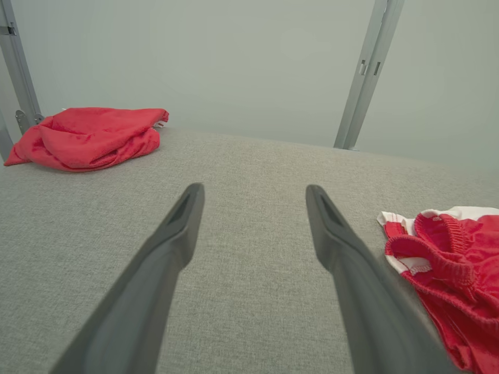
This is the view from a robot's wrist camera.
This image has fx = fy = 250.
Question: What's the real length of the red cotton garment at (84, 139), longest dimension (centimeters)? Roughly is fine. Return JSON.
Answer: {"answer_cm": 19}

